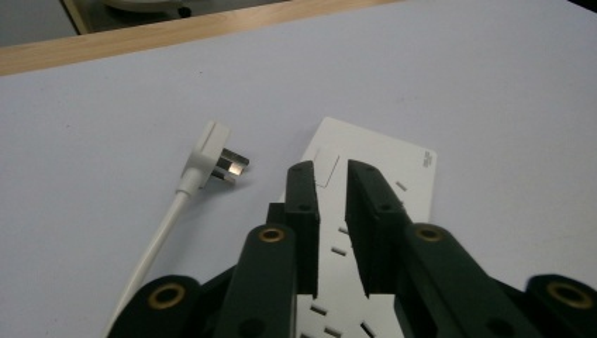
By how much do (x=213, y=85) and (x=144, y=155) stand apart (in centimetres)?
9.4

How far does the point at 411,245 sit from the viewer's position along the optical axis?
0.221 ft

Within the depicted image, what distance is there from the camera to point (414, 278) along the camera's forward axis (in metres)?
0.065

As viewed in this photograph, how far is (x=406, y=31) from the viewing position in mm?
373

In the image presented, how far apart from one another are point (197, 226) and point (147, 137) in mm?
90

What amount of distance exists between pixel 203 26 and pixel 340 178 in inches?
11.62

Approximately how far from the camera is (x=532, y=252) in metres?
0.193

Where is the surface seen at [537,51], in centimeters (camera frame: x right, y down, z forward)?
(29.2, -14.2, 36.7)

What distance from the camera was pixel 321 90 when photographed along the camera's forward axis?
0.931 feet

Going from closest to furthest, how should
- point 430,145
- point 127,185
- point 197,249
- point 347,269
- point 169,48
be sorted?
point 347,269 < point 197,249 < point 127,185 < point 430,145 < point 169,48

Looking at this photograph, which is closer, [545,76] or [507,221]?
[507,221]

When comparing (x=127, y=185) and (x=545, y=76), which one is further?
(x=545, y=76)

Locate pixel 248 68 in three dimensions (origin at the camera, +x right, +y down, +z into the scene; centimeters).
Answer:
(-4.8, -9.8, 29.8)

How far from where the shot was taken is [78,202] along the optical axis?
0.191 metres

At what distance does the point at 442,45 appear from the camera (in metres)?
0.357

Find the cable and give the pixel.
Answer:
[159,240]

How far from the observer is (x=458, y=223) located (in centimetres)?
20.3

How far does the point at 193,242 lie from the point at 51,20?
4.105 ft
